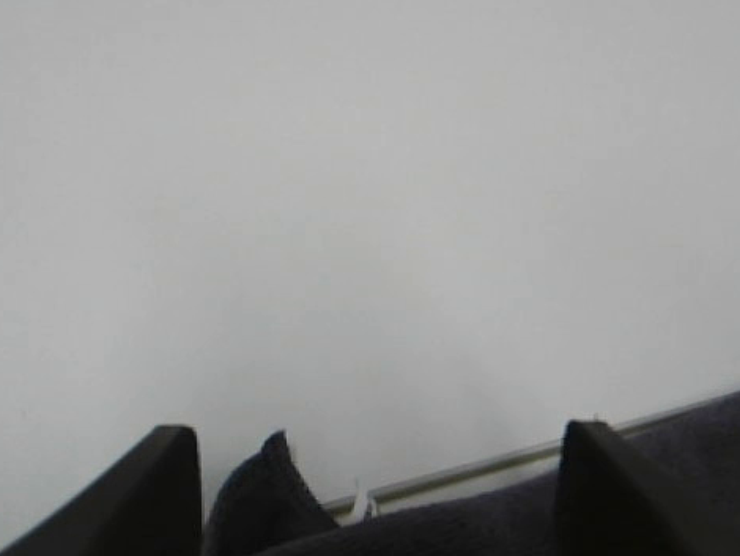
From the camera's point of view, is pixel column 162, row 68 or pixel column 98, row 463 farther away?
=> pixel column 162, row 68
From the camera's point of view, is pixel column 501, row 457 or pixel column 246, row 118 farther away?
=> pixel column 246, row 118
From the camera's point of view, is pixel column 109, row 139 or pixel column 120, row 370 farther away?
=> pixel column 109, row 139
